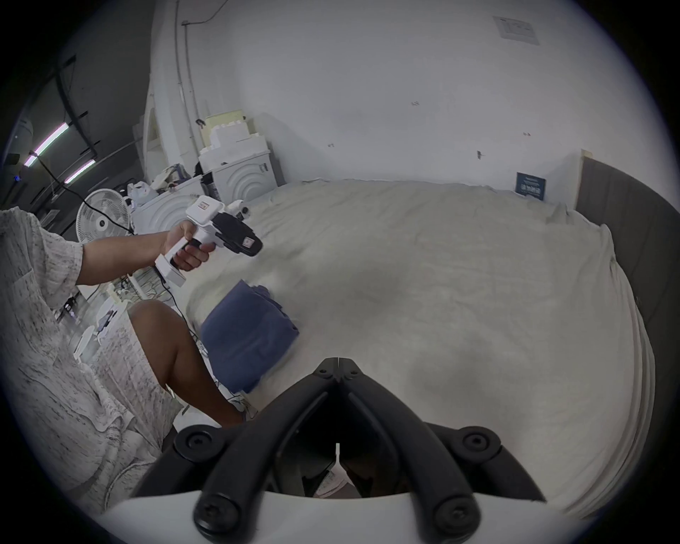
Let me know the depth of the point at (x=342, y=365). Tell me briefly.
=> From the viewpoint of this photo, the point at (x=342, y=365) is 9.1cm away.
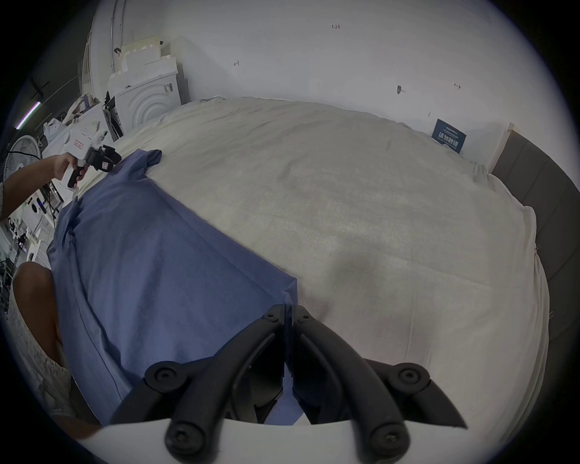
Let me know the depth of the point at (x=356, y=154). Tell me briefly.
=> From the viewpoint of this photo, the point at (x=356, y=154) is 29.1cm away.
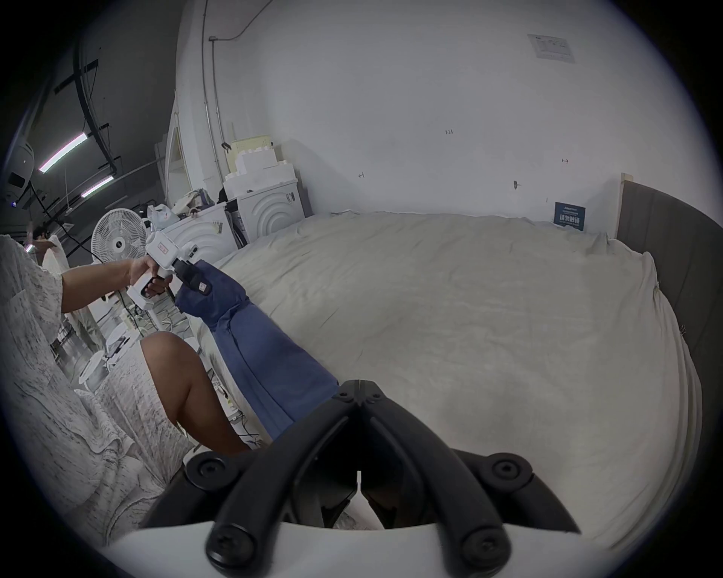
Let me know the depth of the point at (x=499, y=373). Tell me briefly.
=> From the viewpoint of this photo, the point at (x=499, y=373) is 26.5cm away.
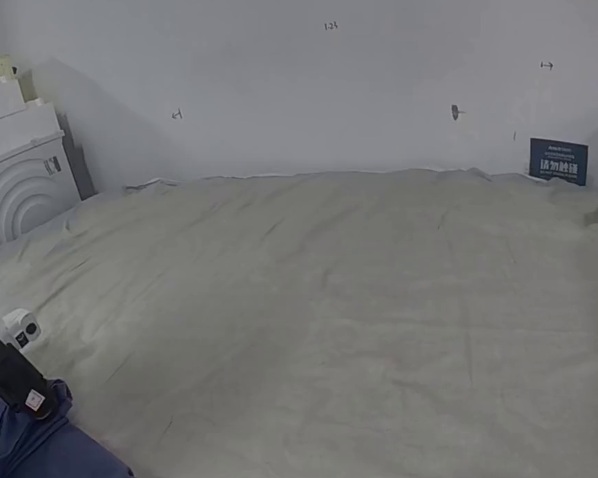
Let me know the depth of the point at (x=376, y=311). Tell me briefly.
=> From the viewpoint of this photo, the point at (x=376, y=311) is 47.3cm away.
